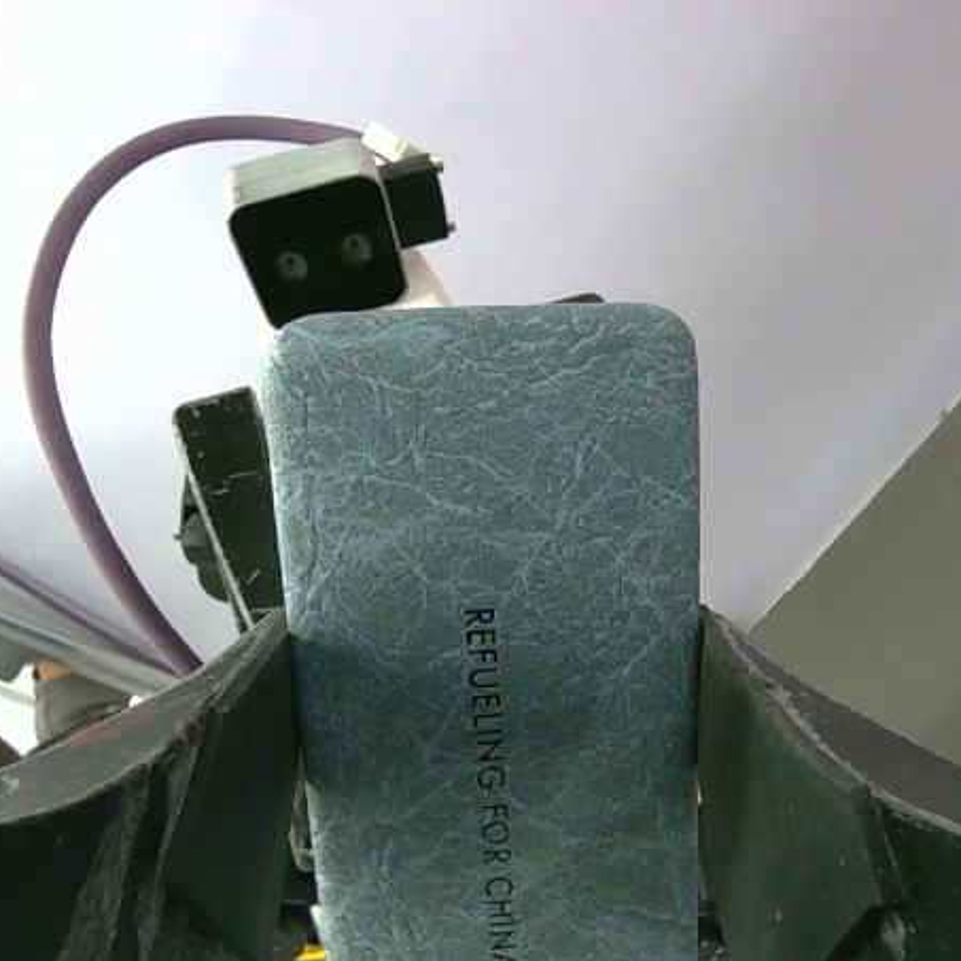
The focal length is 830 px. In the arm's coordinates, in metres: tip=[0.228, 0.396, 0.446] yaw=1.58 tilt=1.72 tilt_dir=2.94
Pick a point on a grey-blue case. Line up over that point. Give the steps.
Grey-blue case: pixel (488, 465)
Going straight down, the gripper lands: right of the picture
Offset right in the picture ≈ 0.030 m, ignoring height (the point only appears left of the landing spot because of the viewpoint)
Offset up in the picture ≈ -0.008 m
Picture right, in the arm's axes = (cos(yaw), sin(yaw)) = (cos(1.58), sin(1.58)) = (-0.009, 1.000)
Picture up, in the arm's axes = (-sin(yaw), cos(yaw)) = (-1.000, -0.009)
Move = offset right × picture right + offset up × picture up = 0.030 × (-0.009, 1.000) + (-0.008) × (-1.000, -0.009) = (0.008, 0.030) m
New position = tip + move = (0.228, 0.396) + (0.008, 0.030) = (0.236, 0.426) m
Distance to move = √(0.008² + 0.030²) = 0.031 m
Lined up before moving (within 0.02 m)? 0.031 ≥ 0.02, so no
